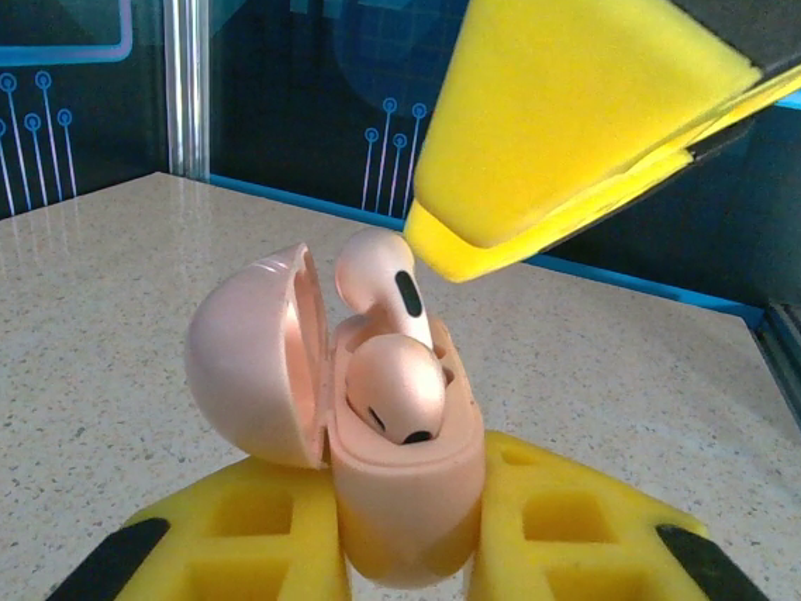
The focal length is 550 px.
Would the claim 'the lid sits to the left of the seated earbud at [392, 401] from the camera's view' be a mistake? no
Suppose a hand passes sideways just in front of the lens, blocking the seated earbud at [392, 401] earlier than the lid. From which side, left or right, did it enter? right
